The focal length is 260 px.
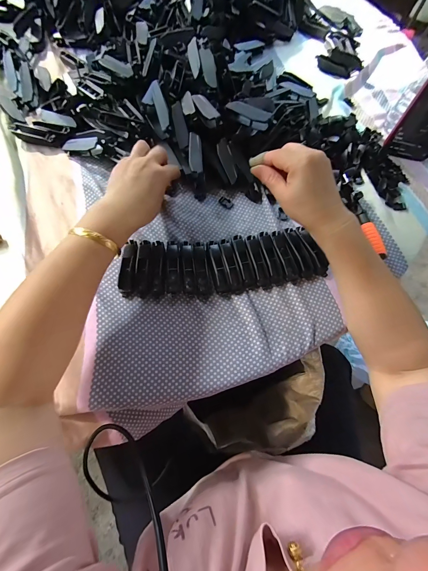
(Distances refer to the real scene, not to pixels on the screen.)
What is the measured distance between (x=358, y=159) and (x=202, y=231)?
0.913 feet

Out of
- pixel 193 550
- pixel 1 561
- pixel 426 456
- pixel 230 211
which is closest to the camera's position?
pixel 1 561

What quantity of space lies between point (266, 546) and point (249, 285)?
24.5cm

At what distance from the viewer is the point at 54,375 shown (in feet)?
0.73

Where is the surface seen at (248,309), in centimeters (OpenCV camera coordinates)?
(4.3, 3.0, 32.2)

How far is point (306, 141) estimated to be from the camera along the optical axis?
0.40 m

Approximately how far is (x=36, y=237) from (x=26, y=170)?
0.13 metres

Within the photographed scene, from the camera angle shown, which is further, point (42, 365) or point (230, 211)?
point (230, 211)

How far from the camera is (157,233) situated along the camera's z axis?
0.36m

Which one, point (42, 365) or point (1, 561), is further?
point (42, 365)

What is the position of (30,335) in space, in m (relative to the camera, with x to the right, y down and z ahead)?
(-0.147, 0.040, 0.205)

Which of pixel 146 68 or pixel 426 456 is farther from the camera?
pixel 146 68

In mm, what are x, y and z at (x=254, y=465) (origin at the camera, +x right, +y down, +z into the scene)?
(51, 226, 322)

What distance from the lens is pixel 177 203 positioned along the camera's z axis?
38.2 cm

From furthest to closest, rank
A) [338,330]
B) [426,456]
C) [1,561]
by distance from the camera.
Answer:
[338,330] > [426,456] > [1,561]

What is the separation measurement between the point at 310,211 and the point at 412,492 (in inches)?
10.47

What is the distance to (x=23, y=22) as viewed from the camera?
497 millimetres

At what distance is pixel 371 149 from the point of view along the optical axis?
1.332 ft

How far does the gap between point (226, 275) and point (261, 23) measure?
0.54 m

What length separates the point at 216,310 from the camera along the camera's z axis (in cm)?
32.4

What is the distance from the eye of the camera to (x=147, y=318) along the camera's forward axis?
1.047 ft

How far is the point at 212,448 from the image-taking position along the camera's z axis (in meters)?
0.47

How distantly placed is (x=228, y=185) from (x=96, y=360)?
11.82 inches
